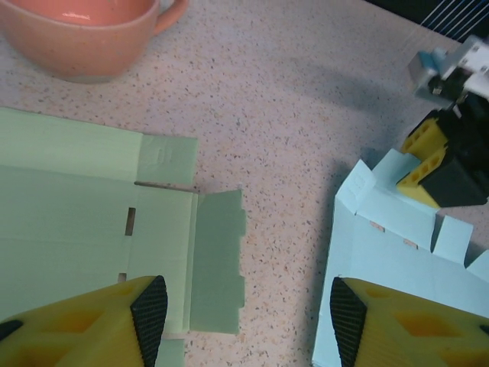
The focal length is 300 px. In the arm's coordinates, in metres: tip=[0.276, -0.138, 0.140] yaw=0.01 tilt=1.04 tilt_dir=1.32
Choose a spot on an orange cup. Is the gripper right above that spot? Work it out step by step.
Orange cup: pixel (85, 41)
Going straight down, the gripper lands at: (170, 321)
Error right in the picture ≈ -0.088 m
Error up in the picture ≈ 0.155 m
Picture right, in the arm's axes = (cos(yaw), sin(yaw)) = (cos(0.01), sin(0.01)) = (1.000, 0.010)
Picture up, in the arm's axes = (-sin(yaw), cos(yaw)) = (-0.010, 1.000)
Move = error right * picture right + error up * picture up = -0.088 * (1.000, 0.010) + 0.155 * (-0.010, 1.000) = (-0.090, 0.154) m
Goal = tip + move = (0.276, -0.138) + (-0.090, 0.154) = (0.186, 0.016) m
Distance to move = sqrt((-0.090)^2 + 0.154^2) = 0.178 m
Lined up (within 0.02 m)? 0.178 >= 0.02, so no
